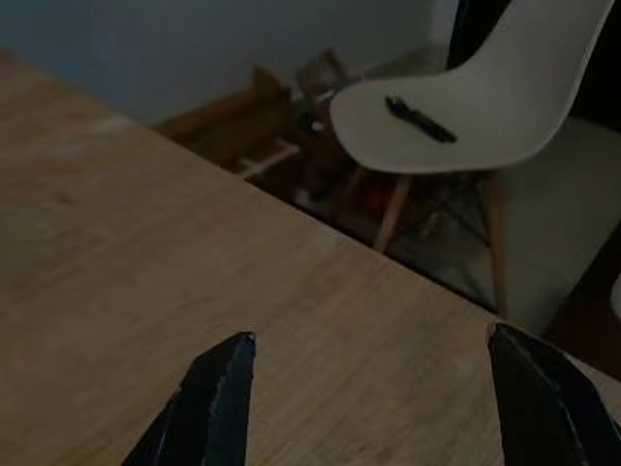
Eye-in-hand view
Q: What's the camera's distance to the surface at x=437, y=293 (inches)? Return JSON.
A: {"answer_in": 12}
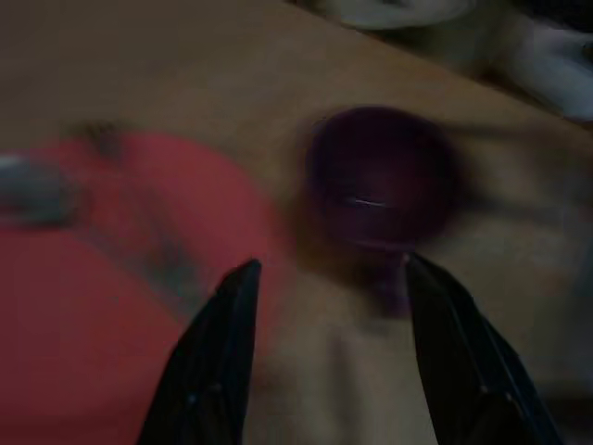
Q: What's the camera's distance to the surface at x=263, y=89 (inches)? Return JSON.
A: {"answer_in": 13}
